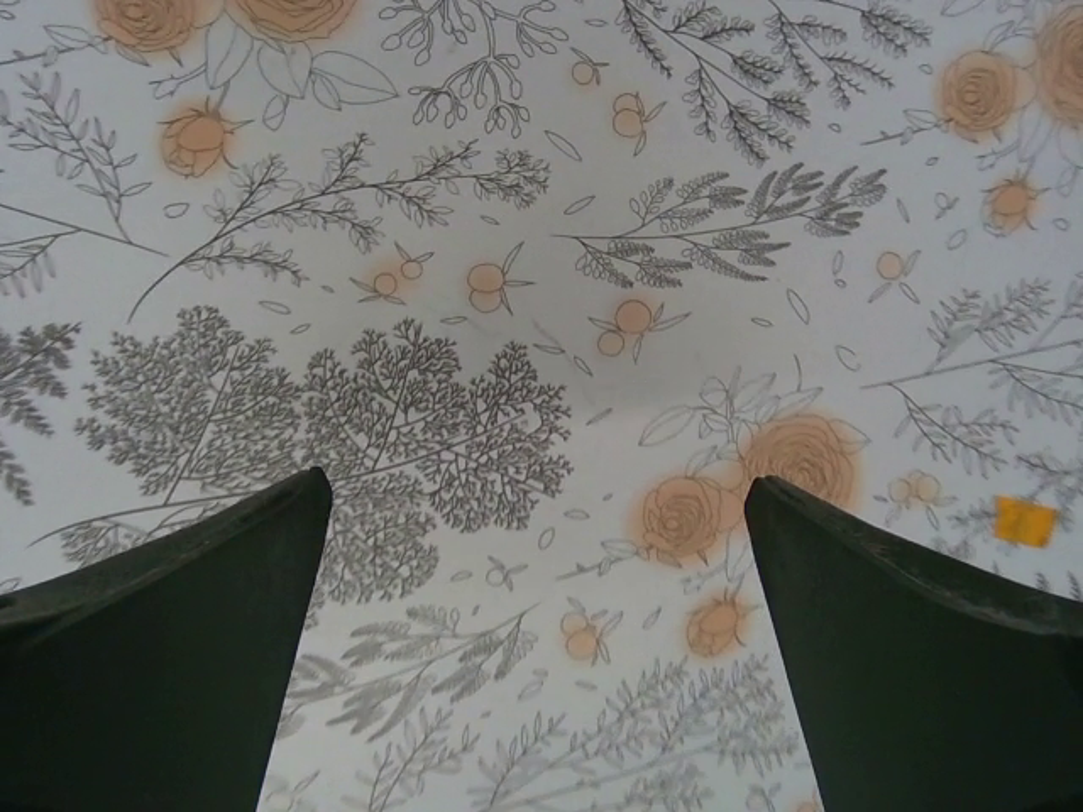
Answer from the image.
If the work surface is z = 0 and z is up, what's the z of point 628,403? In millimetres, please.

0

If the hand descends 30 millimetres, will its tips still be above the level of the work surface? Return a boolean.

true

